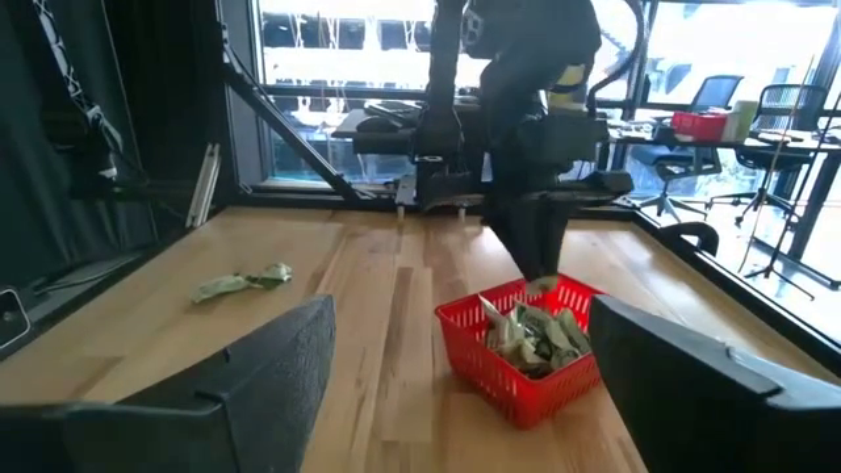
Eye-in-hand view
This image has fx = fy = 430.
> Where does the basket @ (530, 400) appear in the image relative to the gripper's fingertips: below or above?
below
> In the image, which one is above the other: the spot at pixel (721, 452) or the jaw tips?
the jaw tips
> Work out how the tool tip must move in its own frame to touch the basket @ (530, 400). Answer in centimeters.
right: 5.7 centimeters; down: 14.4 centimeters; forward: 13.1 centimeters
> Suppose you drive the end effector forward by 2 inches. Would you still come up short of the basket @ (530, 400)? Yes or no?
yes
